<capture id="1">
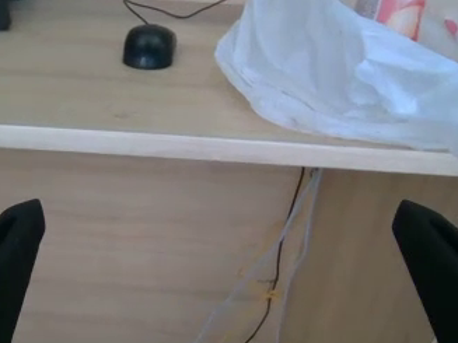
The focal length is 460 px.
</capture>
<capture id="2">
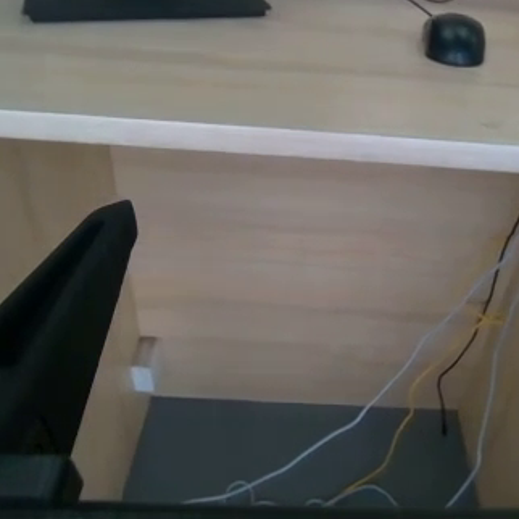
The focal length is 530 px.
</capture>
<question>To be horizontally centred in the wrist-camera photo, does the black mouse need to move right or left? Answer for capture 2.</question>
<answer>Left</answer>
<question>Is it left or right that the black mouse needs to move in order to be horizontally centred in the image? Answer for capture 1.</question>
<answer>Right</answer>
